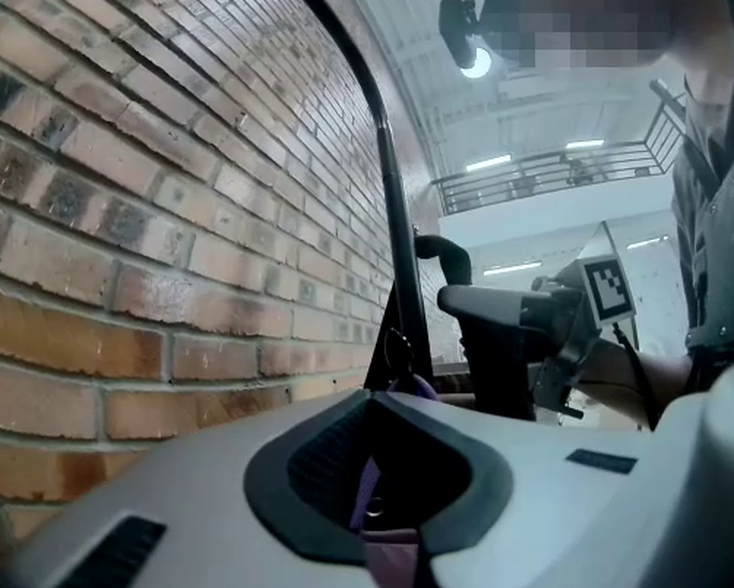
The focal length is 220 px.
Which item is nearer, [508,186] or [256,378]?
[256,378]

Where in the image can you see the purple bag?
(395, 560)

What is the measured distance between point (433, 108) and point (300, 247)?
5.217 metres

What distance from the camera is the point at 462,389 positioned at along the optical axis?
1.912ft

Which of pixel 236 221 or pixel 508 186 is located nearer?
pixel 236 221

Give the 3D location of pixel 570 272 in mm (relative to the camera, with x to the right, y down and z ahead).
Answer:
(193, -18, 163)

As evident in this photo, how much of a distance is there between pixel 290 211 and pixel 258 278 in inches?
6.35

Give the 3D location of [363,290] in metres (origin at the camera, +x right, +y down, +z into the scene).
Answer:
(-0.011, -0.011, 0.640)

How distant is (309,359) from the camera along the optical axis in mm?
397

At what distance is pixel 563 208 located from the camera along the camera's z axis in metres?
2.917

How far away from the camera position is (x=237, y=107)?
11.30 inches

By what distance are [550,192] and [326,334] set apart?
4671 millimetres

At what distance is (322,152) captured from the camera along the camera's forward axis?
1.743 feet

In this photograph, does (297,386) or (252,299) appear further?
(297,386)

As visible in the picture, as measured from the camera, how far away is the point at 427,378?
17.8cm

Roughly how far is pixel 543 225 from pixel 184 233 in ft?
14.639

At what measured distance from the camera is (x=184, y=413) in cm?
19.4

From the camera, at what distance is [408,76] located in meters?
3.117
